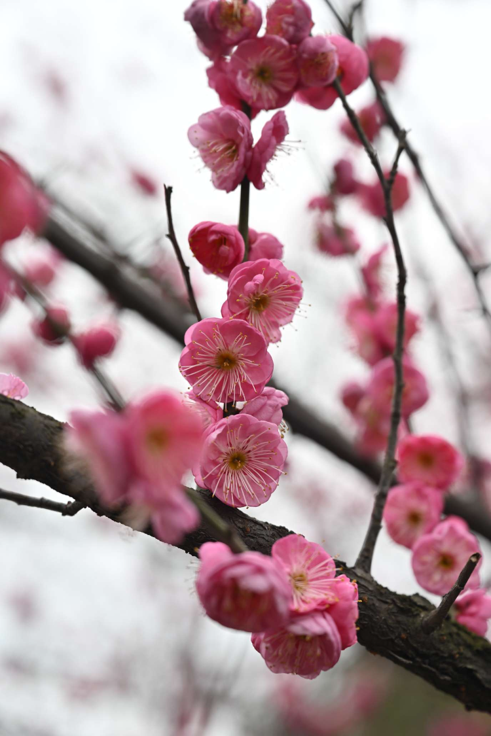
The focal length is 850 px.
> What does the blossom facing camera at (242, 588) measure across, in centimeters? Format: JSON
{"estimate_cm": 2.3}
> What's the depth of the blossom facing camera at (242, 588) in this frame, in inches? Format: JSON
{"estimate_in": 7.3}
